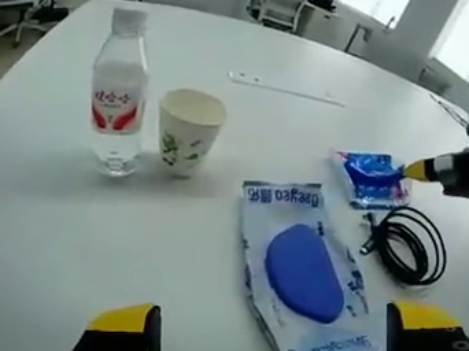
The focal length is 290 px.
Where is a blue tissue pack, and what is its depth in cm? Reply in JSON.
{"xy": [303, 280], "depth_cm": 26.1}
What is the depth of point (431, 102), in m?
1.297
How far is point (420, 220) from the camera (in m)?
0.446
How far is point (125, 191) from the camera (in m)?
0.273
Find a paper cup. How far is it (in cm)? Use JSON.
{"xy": [181, 152], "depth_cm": 29.0}
